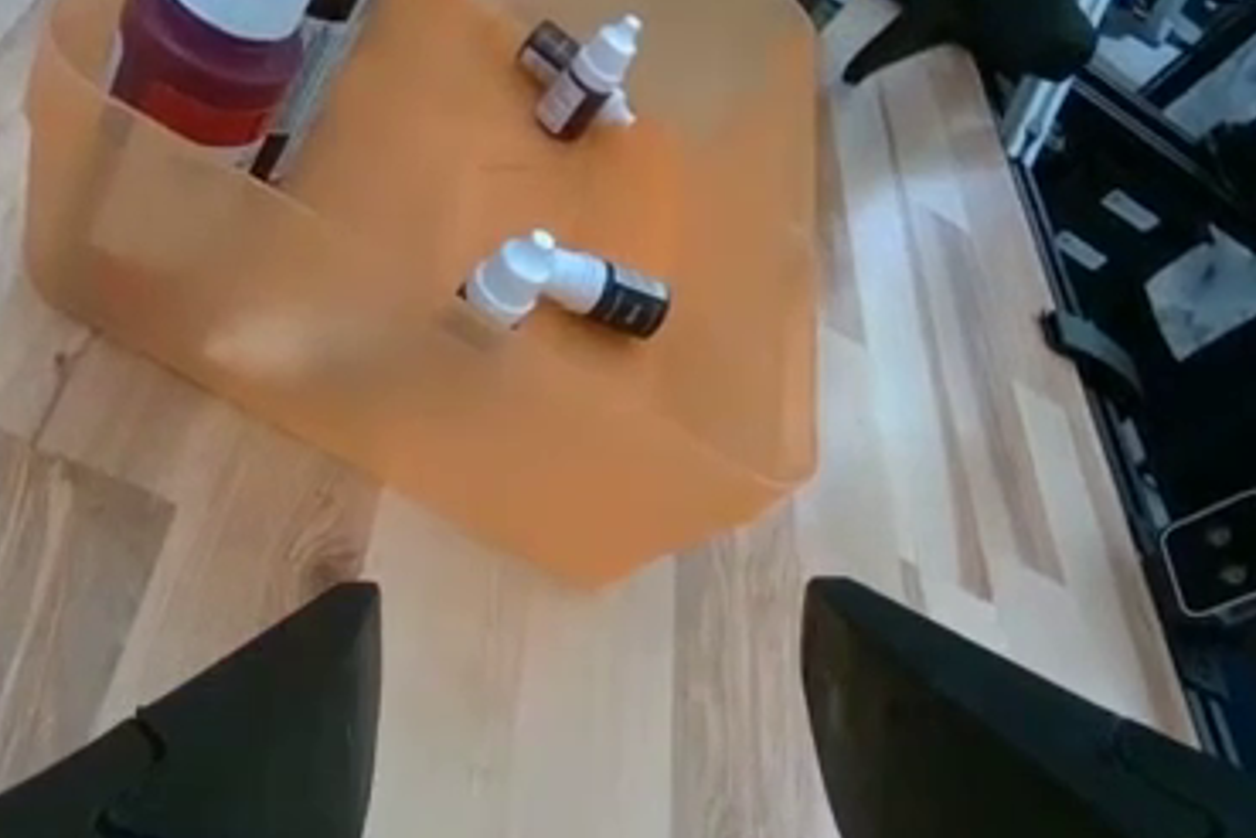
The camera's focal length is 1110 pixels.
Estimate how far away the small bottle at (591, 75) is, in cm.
37.3
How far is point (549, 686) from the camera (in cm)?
26.4
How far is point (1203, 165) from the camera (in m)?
0.792
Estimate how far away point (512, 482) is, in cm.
25.8
